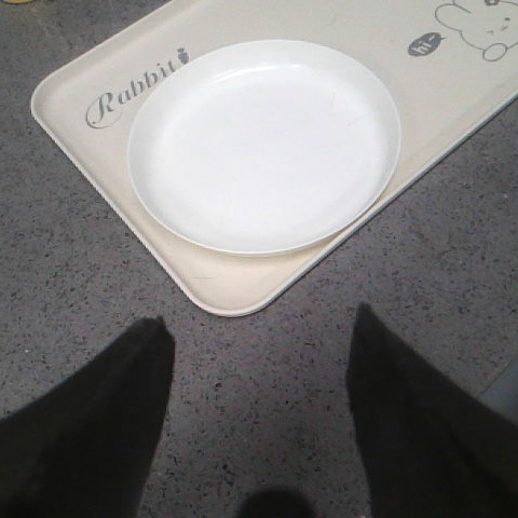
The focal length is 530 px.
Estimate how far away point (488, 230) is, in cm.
32.3
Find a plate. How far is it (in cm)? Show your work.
Location: (263, 146)
Opposite edges: (128, 147), (398, 147)
Apparent span = 398 - 128 = 270 px
Physical span: about 18.2 cm
Distance = focal length * physical span / apparent span = 530 * 18.2 / 270 = 35.7 cm
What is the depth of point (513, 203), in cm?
33.0
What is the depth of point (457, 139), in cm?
35.4
